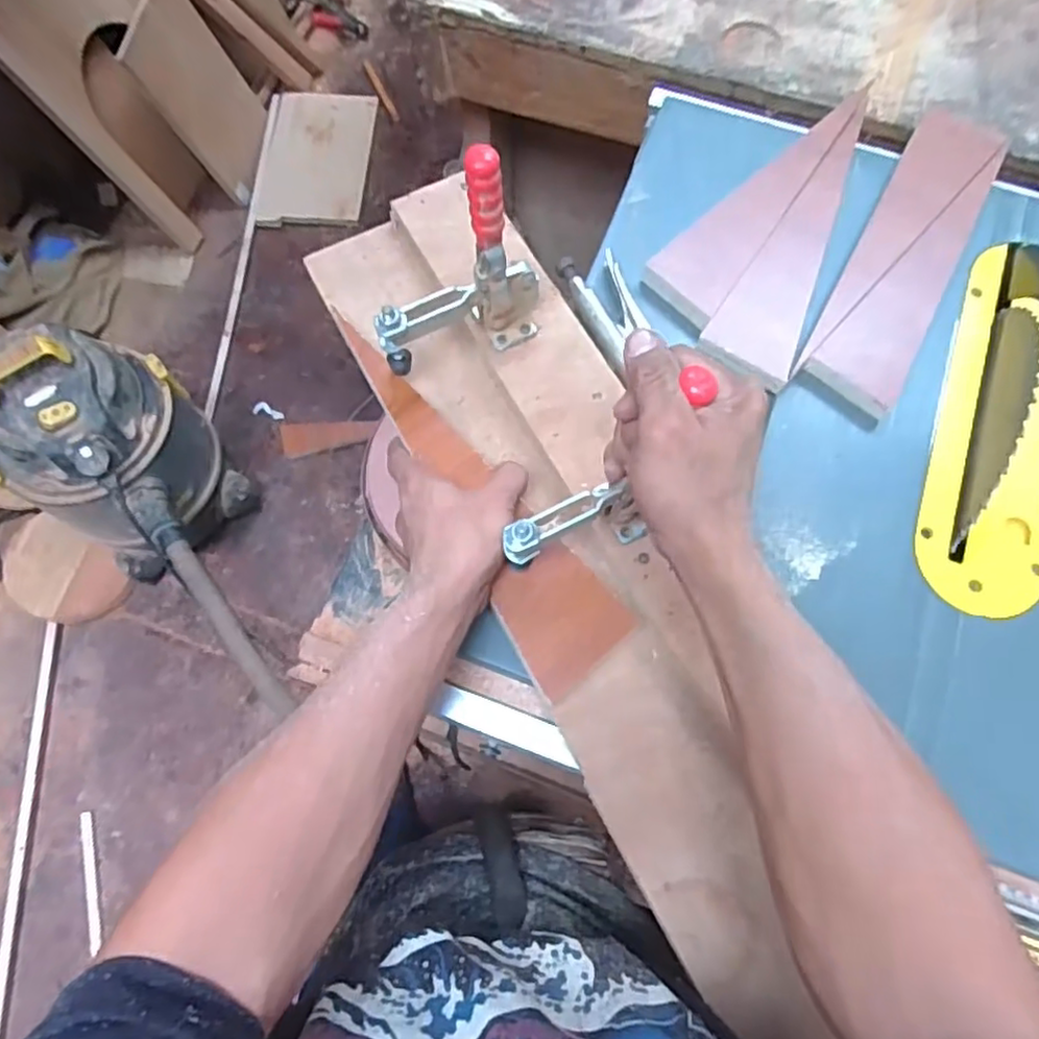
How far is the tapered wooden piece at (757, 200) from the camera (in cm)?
58.0
